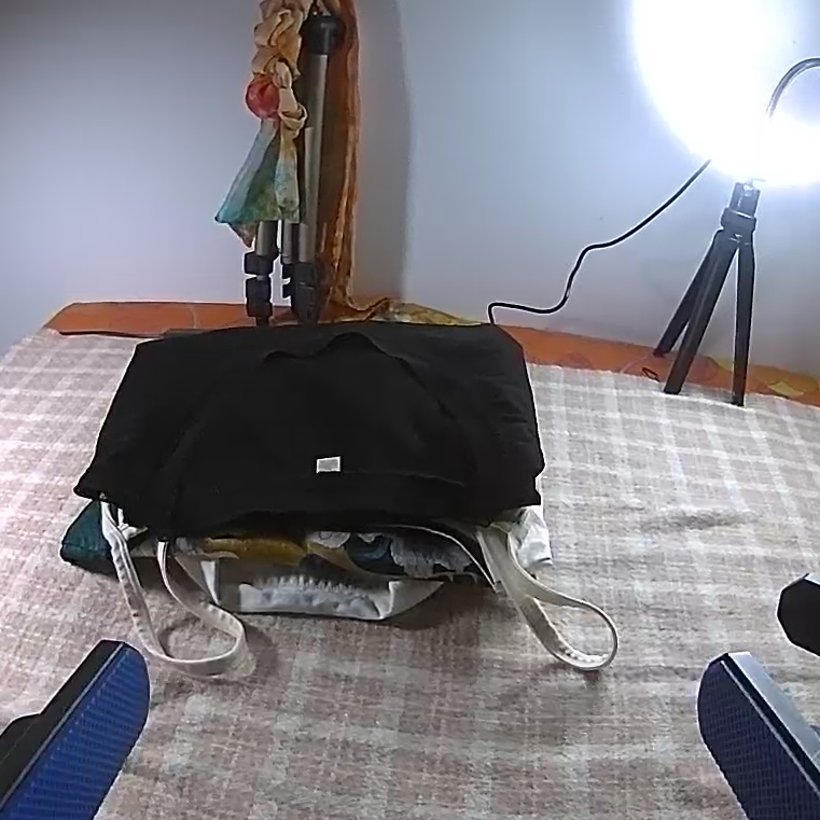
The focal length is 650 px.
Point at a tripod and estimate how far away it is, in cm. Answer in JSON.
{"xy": [735, 230], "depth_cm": 50.1}
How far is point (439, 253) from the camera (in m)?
0.619
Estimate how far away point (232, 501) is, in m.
0.333
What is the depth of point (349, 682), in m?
0.316
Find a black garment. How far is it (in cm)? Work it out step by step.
Position in the image: (358, 424)
Edges: (99, 437), (535, 417)
Span in the image = √((535 - 99)² + (437 - 417)²) = 436 px
True span ≈ 24.8 cm
Depth = focal length · true span / span in the image = 650 · 24.8 / 436 = 37.0 cm
